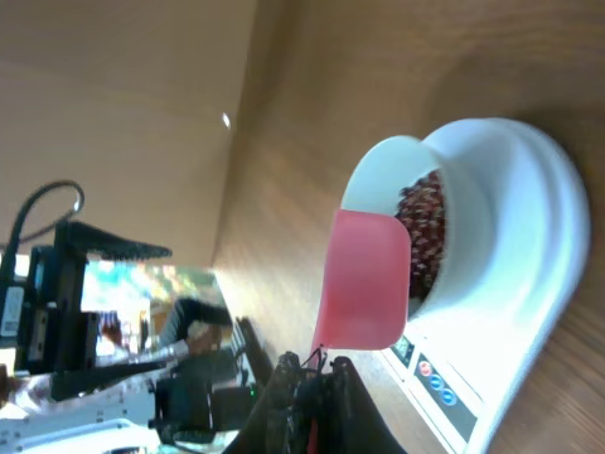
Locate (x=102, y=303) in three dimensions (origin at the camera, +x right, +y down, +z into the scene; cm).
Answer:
(-133.9, 51.2, 281.3)

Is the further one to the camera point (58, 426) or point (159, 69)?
point (159, 69)

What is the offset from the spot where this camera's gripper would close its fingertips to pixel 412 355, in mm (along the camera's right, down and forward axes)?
(83, 67, 227)

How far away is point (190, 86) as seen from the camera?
0.939 metres

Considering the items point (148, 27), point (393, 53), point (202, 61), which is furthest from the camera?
point (202, 61)

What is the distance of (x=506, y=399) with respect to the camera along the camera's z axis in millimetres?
242

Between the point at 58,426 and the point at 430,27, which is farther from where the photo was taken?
the point at 58,426

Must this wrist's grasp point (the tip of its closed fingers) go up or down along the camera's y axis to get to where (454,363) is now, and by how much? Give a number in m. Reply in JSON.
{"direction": "down", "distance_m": 0.059}

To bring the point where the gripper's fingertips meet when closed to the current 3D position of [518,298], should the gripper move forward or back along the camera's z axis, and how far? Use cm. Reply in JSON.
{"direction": "forward", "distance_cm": 12.4}

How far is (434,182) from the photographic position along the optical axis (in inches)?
10.93

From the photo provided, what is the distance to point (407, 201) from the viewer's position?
0.988 ft

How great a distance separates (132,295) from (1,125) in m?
2.208

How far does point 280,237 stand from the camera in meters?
0.664

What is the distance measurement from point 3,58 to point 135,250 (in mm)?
701

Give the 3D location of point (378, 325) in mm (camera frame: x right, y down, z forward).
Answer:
(20, 26, 109)

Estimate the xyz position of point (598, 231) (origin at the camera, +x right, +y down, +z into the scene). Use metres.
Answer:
(0.164, 0.002, 0.216)

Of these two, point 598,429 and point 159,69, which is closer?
point 598,429

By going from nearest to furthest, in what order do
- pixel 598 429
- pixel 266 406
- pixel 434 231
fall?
pixel 266 406, pixel 598 429, pixel 434 231

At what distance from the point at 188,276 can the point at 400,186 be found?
9.261ft

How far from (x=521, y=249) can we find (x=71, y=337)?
34.5 cm

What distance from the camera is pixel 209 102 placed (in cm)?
96.8

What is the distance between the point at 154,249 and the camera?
14.26 inches

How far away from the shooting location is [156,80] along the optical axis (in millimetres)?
909

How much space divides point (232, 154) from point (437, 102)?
72.7cm

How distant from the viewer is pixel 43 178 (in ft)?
2.952

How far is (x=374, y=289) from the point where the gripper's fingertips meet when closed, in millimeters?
27

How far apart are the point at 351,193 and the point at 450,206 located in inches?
4.22
